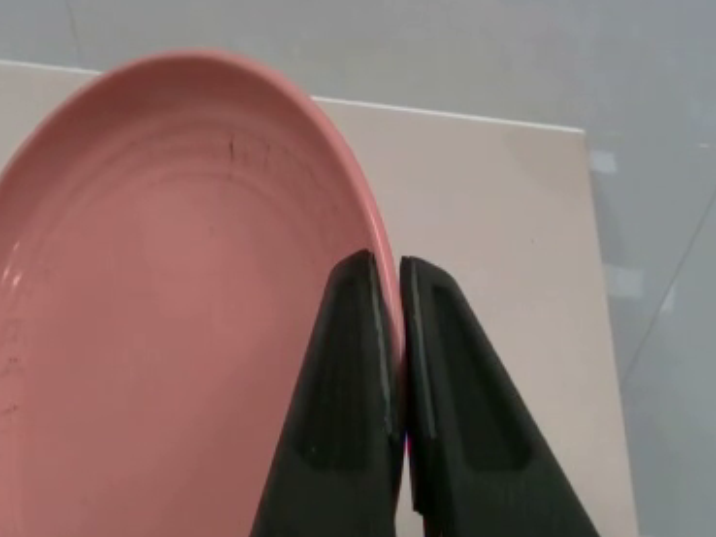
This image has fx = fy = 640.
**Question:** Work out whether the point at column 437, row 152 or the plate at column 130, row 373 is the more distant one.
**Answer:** the point at column 437, row 152

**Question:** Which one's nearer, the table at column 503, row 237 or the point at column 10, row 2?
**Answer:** the table at column 503, row 237

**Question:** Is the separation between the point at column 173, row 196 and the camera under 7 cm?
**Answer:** no

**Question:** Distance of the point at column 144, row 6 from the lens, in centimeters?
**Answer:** 73.8 cm

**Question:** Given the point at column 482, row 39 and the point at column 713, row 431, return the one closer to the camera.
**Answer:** the point at column 482, row 39

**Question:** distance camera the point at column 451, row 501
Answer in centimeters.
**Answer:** 7.5 cm

